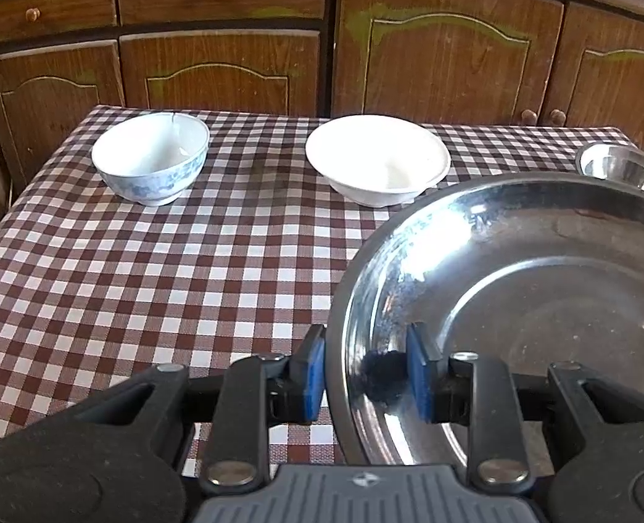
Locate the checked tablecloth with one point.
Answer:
[125,267]

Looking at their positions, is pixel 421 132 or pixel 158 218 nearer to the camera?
pixel 158 218

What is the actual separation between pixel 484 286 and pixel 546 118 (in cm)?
69.1

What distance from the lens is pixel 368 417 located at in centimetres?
13.5

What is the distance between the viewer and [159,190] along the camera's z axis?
16.84 inches

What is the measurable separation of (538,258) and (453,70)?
604 mm

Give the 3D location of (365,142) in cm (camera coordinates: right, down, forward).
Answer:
(4.9, -13.7, 51.7)

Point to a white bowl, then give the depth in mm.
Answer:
(378, 168), 520 mm

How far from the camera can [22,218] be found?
0.438m

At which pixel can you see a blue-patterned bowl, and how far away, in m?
[150, 156], 0.496 m

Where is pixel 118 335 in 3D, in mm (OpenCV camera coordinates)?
(-170, 63, 352)

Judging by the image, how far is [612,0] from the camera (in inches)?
22.06

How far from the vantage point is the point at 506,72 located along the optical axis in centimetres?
68.4

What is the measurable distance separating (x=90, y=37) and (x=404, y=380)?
2.741 feet

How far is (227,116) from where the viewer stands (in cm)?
65.9

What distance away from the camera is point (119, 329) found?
1.170 ft

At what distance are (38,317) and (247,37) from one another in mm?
558

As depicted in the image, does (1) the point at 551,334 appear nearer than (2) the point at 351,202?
Yes

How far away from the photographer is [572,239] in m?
0.195

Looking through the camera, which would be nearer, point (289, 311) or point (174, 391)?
point (174, 391)
